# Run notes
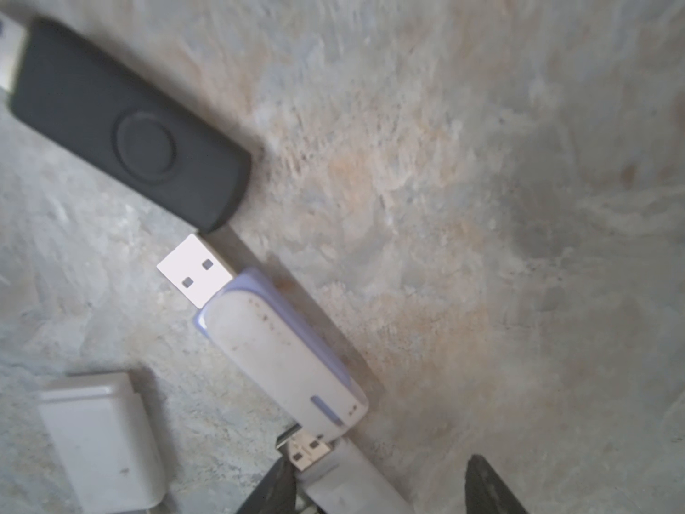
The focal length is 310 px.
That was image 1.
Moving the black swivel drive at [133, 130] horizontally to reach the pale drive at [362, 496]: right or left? right
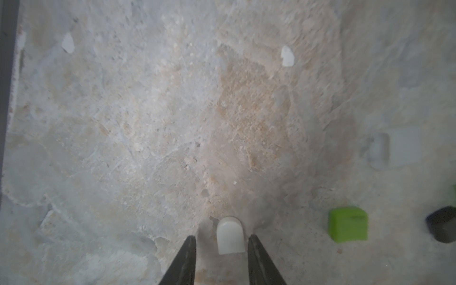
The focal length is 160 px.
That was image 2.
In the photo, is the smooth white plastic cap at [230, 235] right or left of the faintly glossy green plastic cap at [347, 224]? left
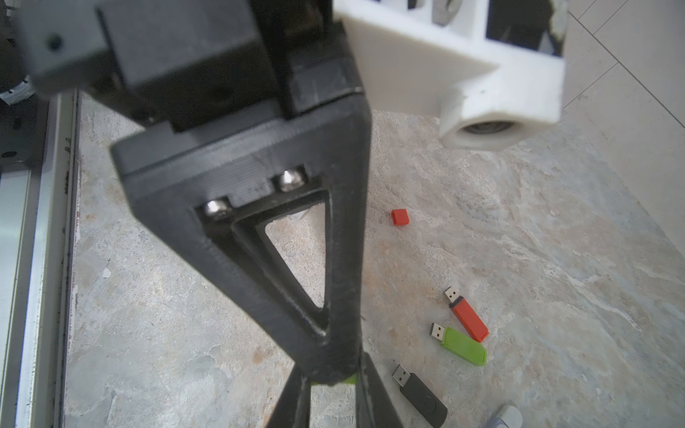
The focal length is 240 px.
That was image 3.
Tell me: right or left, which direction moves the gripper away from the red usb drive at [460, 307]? left
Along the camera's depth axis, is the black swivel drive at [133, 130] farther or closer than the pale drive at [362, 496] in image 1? closer
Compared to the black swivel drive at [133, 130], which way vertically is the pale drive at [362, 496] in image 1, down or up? down
